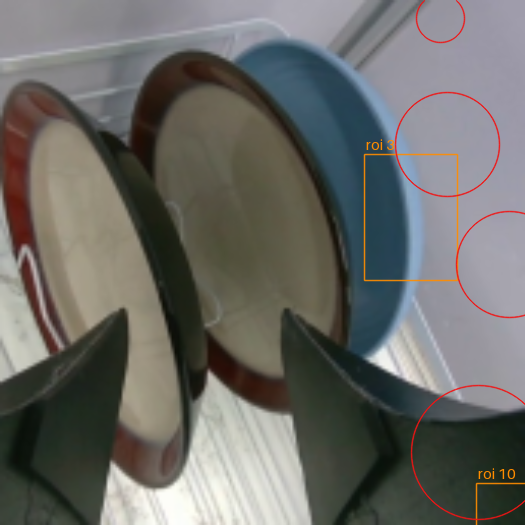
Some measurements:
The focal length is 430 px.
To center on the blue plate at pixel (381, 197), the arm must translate right.
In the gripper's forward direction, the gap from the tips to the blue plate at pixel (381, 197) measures 6 centimetres.
